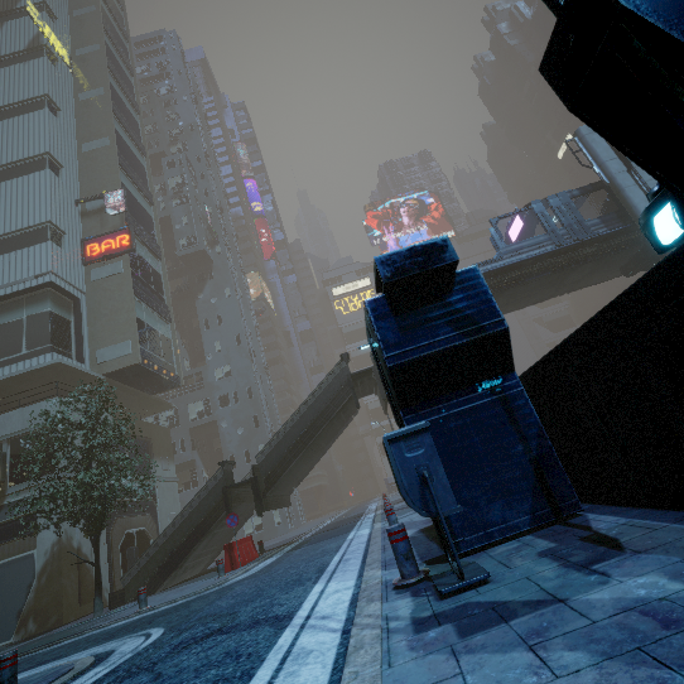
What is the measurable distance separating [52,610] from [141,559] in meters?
4.43

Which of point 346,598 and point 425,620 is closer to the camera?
point 425,620

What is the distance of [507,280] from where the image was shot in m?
20.4

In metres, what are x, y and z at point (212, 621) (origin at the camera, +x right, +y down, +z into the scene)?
(-2.05, 4.43, 6.73)

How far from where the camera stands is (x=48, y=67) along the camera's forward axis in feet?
101

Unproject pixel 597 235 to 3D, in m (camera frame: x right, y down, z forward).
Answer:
(12.99, -5.45, 19.94)

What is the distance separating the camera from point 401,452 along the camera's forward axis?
4.21 meters

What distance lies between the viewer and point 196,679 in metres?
4.00

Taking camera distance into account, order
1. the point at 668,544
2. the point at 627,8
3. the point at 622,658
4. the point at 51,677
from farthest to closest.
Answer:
the point at 51,677 → the point at 668,544 → the point at 622,658 → the point at 627,8

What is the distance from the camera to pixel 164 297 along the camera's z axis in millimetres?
32720

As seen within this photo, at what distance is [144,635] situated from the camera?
25.4 feet

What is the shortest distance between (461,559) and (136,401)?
28742 mm

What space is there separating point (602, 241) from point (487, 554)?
2114cm

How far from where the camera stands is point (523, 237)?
25599 millimetres

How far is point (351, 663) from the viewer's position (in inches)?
118

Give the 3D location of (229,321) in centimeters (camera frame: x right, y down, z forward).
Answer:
(-1233, -241, 4454)

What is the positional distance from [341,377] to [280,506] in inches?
271

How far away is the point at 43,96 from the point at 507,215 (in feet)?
112

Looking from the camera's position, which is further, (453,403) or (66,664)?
(66,664)

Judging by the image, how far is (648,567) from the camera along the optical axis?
2874 millimetres

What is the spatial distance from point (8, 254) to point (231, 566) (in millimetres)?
23004

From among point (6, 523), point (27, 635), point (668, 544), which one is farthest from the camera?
point (6, 523)

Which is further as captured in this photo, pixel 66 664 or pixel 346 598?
pixel 66 664
